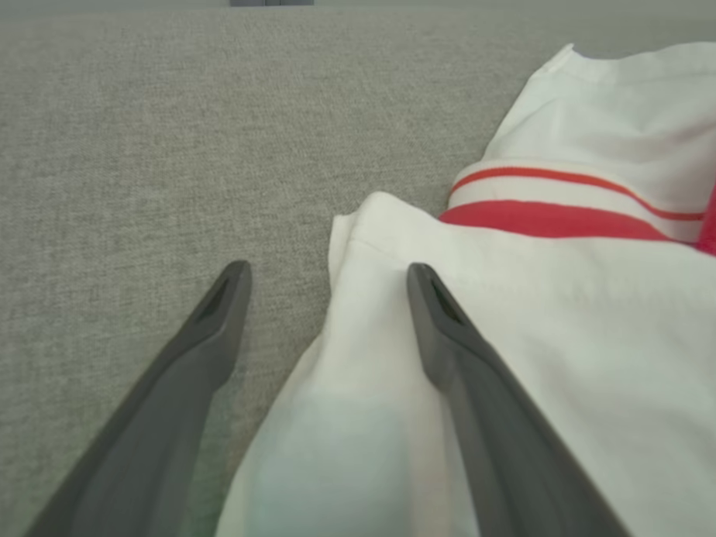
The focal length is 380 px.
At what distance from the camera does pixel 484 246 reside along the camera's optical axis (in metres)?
0.112

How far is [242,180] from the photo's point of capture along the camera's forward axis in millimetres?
122

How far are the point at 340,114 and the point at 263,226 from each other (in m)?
0.062

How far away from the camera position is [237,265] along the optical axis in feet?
0.314

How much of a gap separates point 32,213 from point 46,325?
3.8 centimetres

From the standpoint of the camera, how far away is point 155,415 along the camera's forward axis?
0.062 meters

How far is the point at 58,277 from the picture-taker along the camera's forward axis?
0.311 ft

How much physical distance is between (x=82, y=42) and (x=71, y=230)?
102 millimetres

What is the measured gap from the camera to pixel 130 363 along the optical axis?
0.089m

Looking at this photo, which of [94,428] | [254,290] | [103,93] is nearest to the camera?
[94,428]

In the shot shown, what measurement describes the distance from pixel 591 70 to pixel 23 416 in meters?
0.246

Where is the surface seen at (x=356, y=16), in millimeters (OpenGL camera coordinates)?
(0, 131, -190)

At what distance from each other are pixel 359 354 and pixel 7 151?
132 mm

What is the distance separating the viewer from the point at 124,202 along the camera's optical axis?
10.9 cm

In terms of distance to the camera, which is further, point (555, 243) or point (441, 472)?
point (555, 243)

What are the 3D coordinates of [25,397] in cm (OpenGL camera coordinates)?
(-7.9, -3.1, -8.1)

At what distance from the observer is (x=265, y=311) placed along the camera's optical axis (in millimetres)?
103

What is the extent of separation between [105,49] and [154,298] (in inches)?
4.83

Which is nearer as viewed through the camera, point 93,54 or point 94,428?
point 94,428

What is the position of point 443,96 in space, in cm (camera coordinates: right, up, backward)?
(3.7, 7.5, -16.5)

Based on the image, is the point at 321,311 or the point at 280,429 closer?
the point at 280,429

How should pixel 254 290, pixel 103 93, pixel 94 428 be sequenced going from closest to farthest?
pixel 94 428
pixel 254 290
pixel 103 93

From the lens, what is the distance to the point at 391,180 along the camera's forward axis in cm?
13.5
